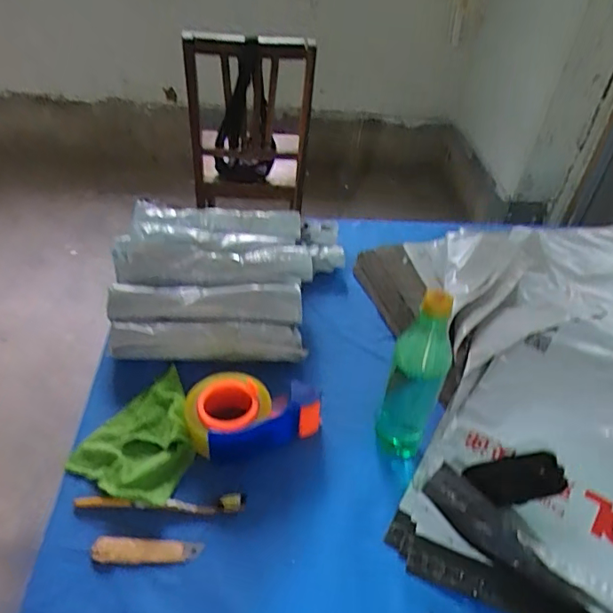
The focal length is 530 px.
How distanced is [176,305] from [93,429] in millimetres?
204

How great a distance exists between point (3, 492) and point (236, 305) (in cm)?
91.0

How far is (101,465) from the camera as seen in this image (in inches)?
24.09

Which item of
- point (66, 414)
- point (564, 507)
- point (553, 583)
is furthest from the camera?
point (66, 414)

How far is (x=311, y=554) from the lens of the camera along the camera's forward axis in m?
0.555

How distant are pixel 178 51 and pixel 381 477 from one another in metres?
2.120

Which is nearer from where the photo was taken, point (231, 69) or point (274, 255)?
point (274, 255)

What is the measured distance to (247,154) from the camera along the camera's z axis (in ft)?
5.684

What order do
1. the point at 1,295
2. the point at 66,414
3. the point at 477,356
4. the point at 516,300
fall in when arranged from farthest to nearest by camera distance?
the point at 1,295, the point at 66,414, the point at 516,300, the point at 477,356

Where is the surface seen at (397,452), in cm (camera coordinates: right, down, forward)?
(11.4, 18.3, 65.9)

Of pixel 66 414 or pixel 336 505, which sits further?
pixel 66 414

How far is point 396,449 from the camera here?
2.165 ft

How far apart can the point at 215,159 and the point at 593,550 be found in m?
1.434

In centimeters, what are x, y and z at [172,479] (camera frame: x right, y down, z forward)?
(-15.2, 19.6, 59.7)

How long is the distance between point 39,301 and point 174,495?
4.679ft

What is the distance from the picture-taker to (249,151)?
173.0 cm

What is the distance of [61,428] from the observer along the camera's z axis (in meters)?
1.417

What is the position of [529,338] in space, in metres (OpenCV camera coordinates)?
(0.330, 0.047, 0.777)

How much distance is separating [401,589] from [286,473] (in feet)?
0.575

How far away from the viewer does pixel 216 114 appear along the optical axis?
5.725 ft

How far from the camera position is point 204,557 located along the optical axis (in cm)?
54.7

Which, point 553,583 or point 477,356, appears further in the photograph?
point 477,356

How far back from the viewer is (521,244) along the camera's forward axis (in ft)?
3.171
